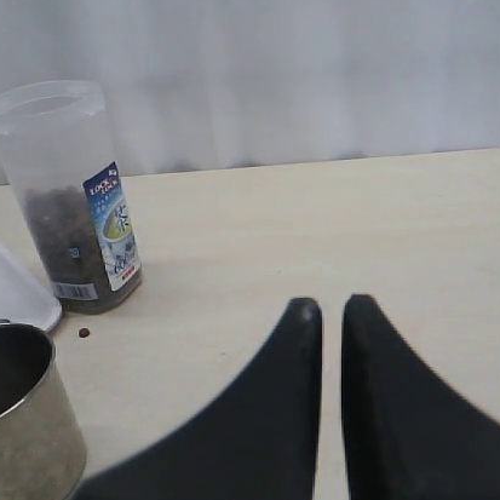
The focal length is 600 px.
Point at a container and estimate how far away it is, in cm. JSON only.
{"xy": [47, 130], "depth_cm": 40.7}
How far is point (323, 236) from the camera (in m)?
0.562
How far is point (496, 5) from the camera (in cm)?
63.6
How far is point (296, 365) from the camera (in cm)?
8.8
